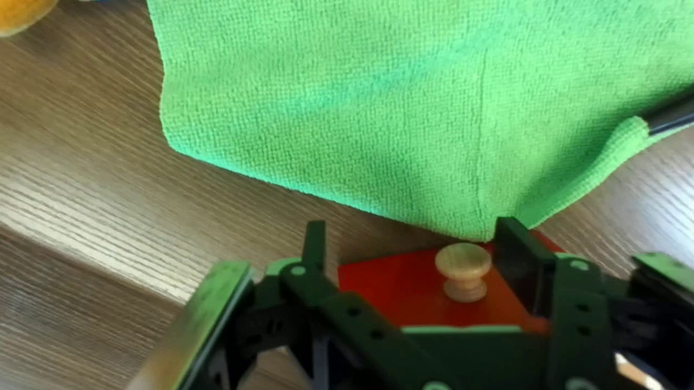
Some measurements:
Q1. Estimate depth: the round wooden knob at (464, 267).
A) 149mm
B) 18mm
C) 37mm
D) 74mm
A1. A) 149mm

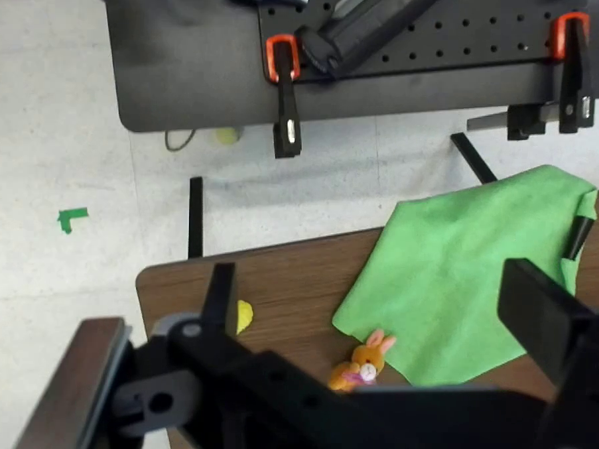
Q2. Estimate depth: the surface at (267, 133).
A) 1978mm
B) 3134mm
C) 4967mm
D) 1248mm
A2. D) 1248mm

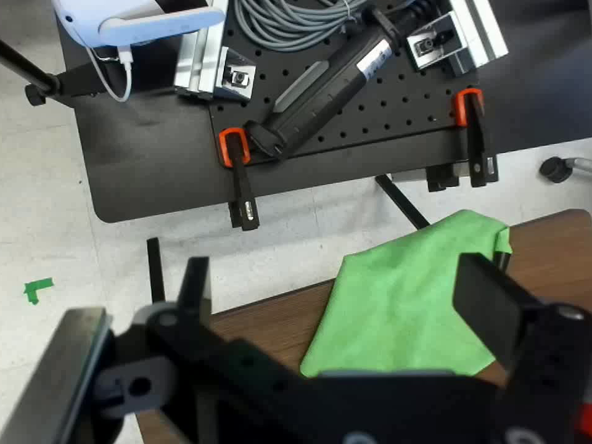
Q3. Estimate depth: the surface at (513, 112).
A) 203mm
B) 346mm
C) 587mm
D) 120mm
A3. C) 587mm

